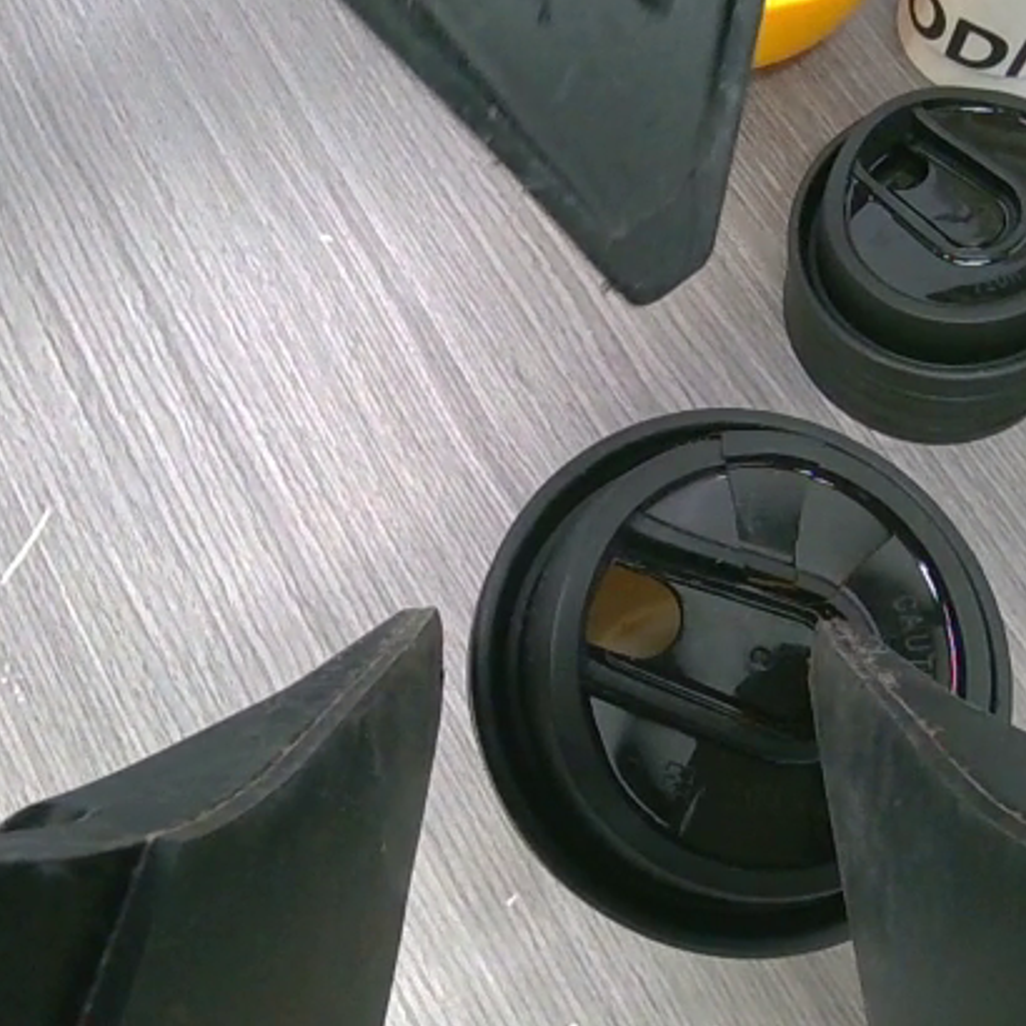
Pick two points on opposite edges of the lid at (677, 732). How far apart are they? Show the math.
Physical size ≈ 8.1 cm
Opposite edges: (569, 884), (875, 456)
Size in pixels = √((875 − 569)² + (884 − 456)²) = 526 px
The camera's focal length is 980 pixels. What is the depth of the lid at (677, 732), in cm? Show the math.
Distance from the camera = focal length × physical size ÷ size in pixels = 980 × 8.1 ÷ 526 = 15.1 cm
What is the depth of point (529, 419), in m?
0.290
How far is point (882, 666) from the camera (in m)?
0.120
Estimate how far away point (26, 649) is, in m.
0.270
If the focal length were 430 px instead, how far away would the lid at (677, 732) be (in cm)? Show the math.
Distance from the camera = focal length × physical size ÷ size in pixels = 430 × 8.1 ÷ 526 = 6.6 cm
